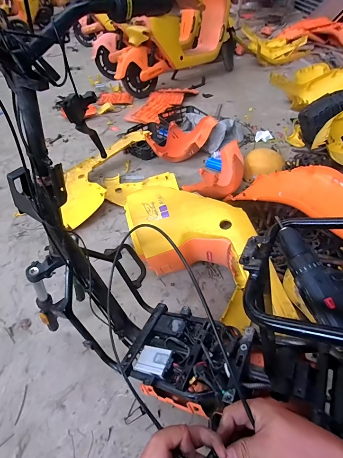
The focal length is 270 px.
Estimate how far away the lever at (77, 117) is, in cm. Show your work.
Endpoints: (68, 95), (106, 157)
Physical size ≈ 14.1 cm
Size in the image = √((106 - 68)² + (157 - 95)²) = 73 px
Distance = focal length × physical size / size in the image = 270 × 14.1 / 73 = 52.2 cm
